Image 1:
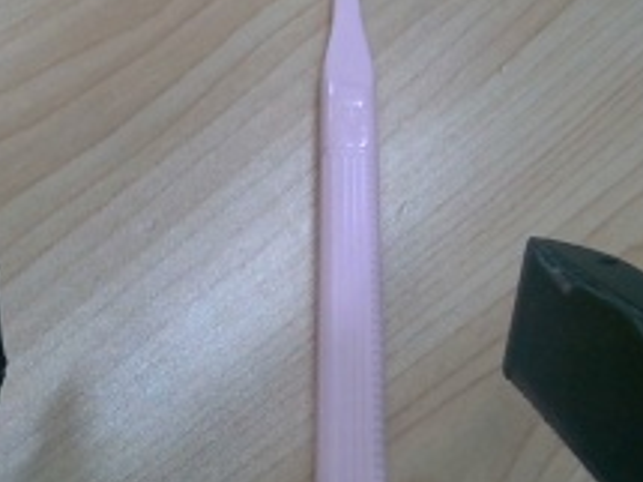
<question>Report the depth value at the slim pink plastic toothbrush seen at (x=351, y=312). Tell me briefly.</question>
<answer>About 0.135 m.</answer>
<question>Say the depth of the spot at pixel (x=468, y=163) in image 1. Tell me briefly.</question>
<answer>Somewhere near 0.159 m.</answer>
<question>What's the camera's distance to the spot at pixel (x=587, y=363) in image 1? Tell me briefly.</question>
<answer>Looks like 0.089 m.</answer>
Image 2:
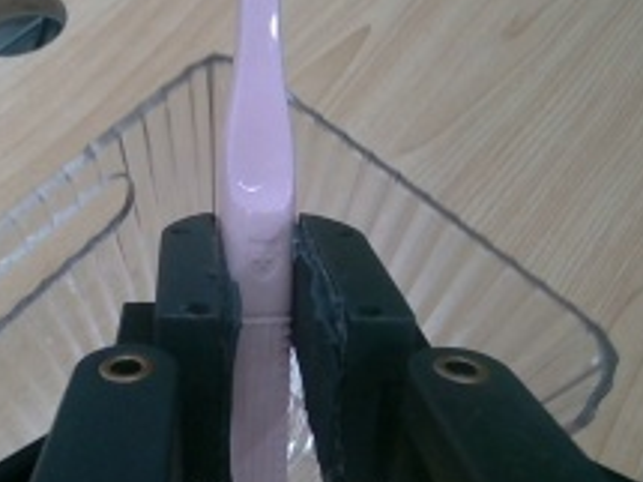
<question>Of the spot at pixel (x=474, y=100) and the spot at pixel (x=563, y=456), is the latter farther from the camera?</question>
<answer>No.</answer>
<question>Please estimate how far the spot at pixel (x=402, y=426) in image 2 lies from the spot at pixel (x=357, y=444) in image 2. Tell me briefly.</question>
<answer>It comes to 0.007 m.</answer>
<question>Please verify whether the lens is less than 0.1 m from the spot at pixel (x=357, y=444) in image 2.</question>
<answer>Yes.</answer>
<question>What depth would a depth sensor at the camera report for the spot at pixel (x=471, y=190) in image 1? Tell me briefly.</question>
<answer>Its depth is about 0.155 m.</answer>
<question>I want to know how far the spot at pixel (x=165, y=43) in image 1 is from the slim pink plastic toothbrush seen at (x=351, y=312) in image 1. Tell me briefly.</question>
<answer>Best guess: 0.083 m.</answer>
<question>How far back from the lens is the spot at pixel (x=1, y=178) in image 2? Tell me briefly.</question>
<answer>Roughly 0.240 m from the viewpoint.</answer>
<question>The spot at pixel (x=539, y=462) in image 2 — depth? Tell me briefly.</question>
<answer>Around 0.064 m.</answer>
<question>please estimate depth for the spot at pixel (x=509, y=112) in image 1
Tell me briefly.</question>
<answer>Roughly 0.168 m.</answer>
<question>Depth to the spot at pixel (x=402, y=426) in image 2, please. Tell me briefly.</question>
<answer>Somewhere near 0.080 m.</answer>
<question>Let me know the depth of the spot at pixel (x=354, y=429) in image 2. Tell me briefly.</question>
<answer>Depth: 0.083 m.</answer>
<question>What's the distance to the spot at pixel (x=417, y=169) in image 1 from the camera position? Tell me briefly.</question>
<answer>Its depth is about 0.156 m.</answer>
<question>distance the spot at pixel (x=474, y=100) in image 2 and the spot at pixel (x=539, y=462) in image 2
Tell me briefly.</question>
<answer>About 0.245 m, straight-line.</answer>
